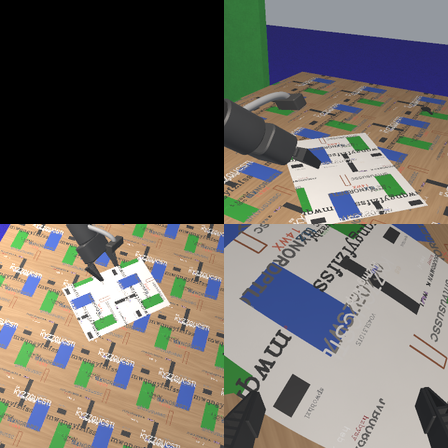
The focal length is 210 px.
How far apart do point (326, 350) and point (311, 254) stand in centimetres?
7.8

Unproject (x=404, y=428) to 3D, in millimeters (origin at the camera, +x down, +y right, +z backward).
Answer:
(65, 47, -128)

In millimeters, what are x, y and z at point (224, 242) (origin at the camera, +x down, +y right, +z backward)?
(-77, -93, -141)

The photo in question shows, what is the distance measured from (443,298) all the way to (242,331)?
0.174 m

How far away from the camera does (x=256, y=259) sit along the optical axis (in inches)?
5.62

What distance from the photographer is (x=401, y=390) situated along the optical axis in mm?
136

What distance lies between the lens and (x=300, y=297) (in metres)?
0.141

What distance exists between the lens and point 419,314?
0.161 meters

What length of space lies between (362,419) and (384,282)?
107mm

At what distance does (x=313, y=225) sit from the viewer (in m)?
0.166

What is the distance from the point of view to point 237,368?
0.382ft

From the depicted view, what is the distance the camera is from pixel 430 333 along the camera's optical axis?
0.157 m

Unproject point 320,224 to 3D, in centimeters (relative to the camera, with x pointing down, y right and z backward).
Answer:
(-10.2, -1.5, -16.8)

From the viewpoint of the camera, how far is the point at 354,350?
5.42 inches

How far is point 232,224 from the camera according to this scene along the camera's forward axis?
0.149 m
